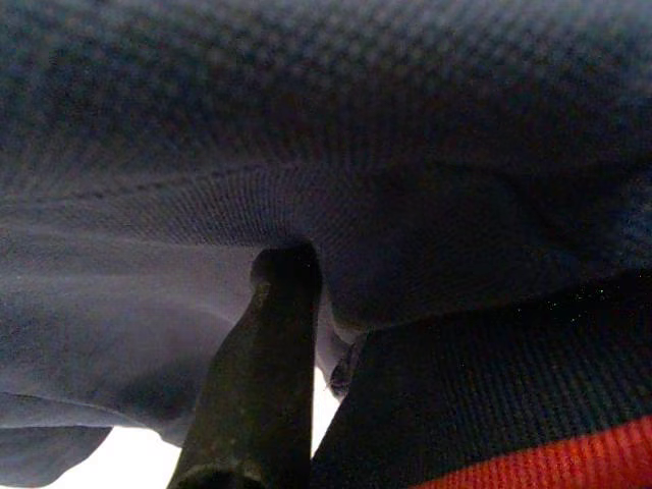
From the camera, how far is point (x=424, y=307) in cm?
7
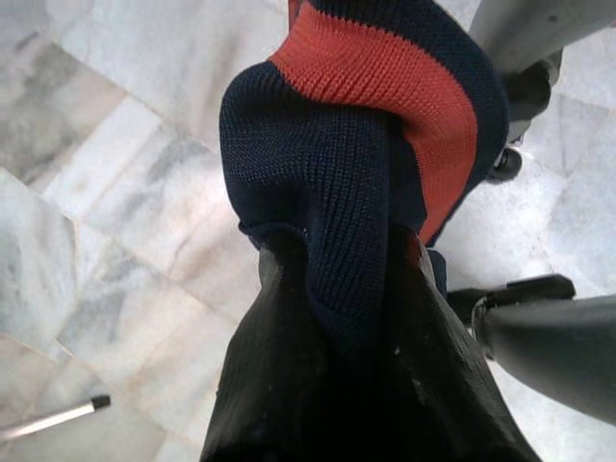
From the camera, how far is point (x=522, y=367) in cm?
30
